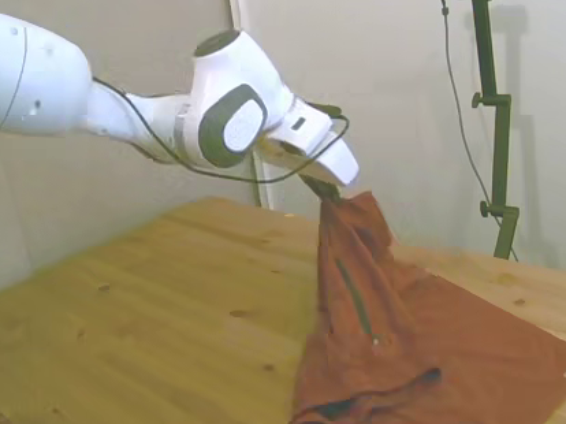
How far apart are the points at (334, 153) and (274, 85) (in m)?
0.122
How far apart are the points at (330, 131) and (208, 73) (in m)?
0.185
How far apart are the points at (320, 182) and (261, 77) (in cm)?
21.3
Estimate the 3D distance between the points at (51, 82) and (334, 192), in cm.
48.9
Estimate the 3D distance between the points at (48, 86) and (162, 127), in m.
0.218
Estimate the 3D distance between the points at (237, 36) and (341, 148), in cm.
20.4
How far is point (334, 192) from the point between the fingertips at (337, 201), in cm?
3.2
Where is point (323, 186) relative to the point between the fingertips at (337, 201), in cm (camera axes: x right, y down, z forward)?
-2.6, -2.9, -5.0
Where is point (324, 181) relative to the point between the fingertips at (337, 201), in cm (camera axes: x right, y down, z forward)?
-2.4, -3.8, -5.2
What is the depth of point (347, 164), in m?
0.748
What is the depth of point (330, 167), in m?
0.733
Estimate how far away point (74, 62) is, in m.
0.516
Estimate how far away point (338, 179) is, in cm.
75.5
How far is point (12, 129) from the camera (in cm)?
50.9
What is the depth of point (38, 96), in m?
0.491
